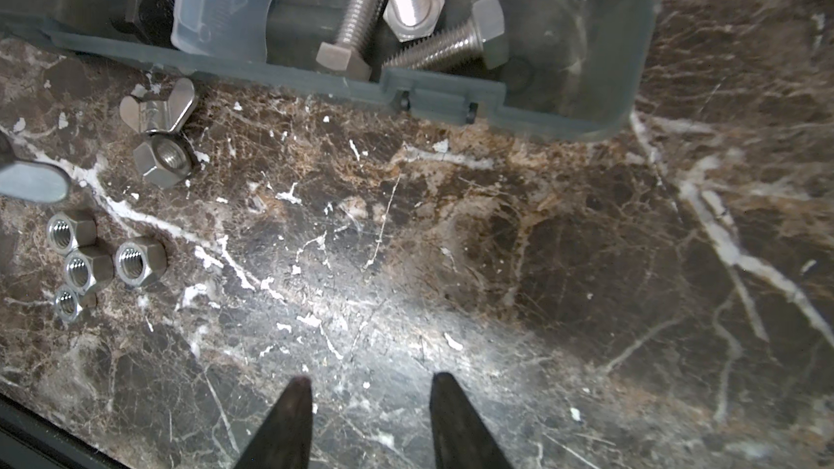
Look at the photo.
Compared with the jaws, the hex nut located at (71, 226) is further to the left in the image.
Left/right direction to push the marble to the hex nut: left.
